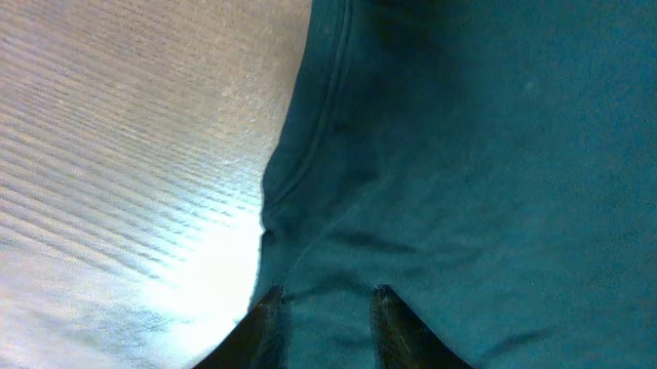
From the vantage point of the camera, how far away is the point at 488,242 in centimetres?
20.4

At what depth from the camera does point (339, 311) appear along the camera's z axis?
198 millimetres

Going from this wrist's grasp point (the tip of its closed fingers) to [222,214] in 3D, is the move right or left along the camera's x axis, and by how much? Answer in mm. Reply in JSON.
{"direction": "left", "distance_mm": 61}

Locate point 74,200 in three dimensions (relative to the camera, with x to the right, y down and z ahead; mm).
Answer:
(-141, 8, 180)

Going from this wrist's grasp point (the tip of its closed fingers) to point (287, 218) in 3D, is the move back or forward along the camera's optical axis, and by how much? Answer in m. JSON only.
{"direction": "forward", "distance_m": 0.097}

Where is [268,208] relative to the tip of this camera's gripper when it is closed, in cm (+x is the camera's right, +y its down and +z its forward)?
(-3.5, -2.0, 9.5)

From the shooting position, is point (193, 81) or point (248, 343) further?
point (193, 81)

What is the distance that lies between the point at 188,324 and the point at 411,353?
16.7 centimetres

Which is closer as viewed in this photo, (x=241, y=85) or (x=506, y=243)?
(x=241, y=85)

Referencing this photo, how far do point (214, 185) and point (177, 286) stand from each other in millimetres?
63

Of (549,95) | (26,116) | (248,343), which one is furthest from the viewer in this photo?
(549,95)

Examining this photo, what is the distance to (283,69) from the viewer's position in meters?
0.182

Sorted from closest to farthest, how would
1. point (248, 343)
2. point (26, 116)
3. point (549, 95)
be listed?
point (248, 343)
point (26, 116)
point (549, 95)

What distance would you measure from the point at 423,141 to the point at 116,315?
0.203 meters

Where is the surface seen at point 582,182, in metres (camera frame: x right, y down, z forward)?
(0.156, -0.002, 0.205)

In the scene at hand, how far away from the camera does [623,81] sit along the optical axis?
0.199m

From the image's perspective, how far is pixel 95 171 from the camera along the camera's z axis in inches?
7.08

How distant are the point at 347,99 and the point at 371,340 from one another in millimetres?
145

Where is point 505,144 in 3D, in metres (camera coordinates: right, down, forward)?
(0.104, -0.025, 0.198)

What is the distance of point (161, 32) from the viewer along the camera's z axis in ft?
0.573

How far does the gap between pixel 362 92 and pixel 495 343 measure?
0.180 metres

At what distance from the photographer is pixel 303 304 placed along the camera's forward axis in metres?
0.196

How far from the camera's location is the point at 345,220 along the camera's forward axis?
0.195 metres

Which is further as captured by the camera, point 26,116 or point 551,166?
point 551,166

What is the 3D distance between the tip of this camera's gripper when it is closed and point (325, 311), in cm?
11.1

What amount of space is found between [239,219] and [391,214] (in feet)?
0.288

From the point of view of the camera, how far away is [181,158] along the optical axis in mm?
183
